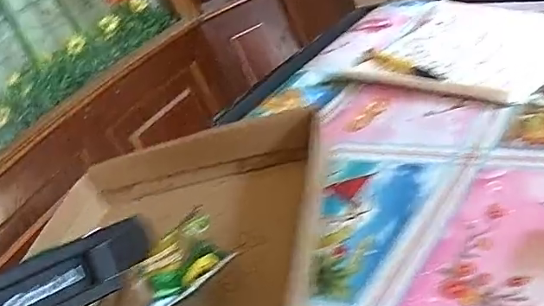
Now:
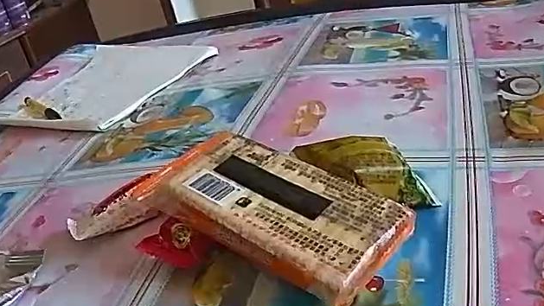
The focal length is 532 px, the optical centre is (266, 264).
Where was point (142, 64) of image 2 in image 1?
[511, 29]
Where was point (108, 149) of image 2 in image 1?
[537, 129]
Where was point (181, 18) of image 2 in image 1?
out of view
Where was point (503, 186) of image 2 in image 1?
out of view
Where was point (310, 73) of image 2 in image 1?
out of view
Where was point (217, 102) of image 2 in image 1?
out of view
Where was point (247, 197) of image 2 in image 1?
out of view
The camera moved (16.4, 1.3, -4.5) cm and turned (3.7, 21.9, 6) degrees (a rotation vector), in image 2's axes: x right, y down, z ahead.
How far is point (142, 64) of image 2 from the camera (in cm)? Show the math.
Same point in image 1: (511, 29)
Lens distortion: too large to triangulate
Depth by eye ≈ 53.0 cm
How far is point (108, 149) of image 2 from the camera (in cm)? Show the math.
Same point in image 1: (537, 129)
Lens distortion: too large to triangulate
Depth by eye ≈ 40.0 cm
